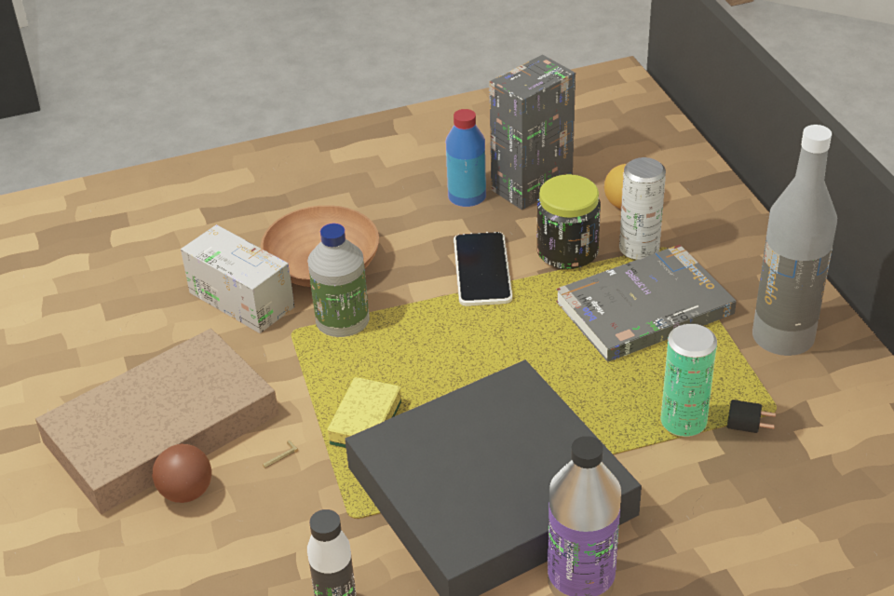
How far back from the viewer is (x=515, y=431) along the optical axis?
1.544m

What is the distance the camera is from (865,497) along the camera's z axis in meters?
1.524

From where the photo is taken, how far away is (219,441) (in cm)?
160.6

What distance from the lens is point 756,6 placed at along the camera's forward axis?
4044mm

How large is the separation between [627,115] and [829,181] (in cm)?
39.3

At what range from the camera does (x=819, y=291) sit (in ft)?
5.380

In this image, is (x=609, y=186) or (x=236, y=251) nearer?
(x=236, y=251)

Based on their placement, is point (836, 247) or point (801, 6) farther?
point (801, 6)

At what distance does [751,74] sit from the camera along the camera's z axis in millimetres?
1927

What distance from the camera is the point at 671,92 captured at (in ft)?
7.202

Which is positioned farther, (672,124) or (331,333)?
(672,124)

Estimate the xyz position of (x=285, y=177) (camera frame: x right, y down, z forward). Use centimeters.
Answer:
(-23.3, -17.4, 201.0)

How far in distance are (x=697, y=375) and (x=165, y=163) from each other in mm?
908

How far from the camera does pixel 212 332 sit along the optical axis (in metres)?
1.701

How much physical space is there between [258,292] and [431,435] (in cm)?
32.1

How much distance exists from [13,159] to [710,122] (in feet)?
7.006

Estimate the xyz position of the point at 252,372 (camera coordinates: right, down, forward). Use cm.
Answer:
(-23.0, 8.8, 164.7)
